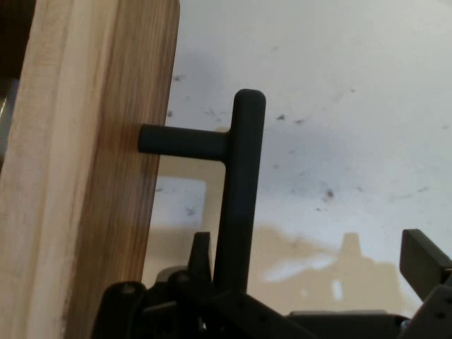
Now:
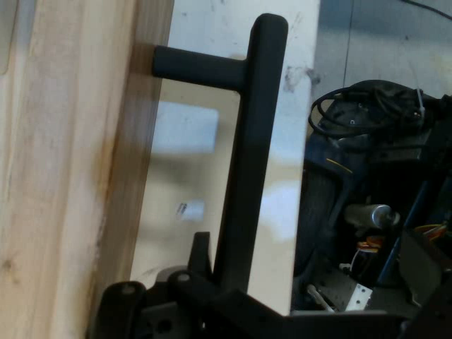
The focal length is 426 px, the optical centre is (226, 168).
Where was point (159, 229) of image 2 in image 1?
out of view
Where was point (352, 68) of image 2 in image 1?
out of view
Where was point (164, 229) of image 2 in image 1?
out of view
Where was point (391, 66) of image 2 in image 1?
out of view
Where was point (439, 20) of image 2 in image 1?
out of view
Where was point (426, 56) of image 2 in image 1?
out of view
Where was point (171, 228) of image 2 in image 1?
out of view
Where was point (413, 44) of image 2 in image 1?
out of view
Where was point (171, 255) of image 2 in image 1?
out of view
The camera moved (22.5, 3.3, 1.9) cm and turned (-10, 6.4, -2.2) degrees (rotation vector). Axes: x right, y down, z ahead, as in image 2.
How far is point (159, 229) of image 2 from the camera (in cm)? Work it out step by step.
Same point in image 1: out of view, so can't triangulate
Estimated depth ~ 24.9 cm
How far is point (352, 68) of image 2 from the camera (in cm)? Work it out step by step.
Same point in image 1: out of view, so can't triangulate
Estimated depth ~ 85.5 cm
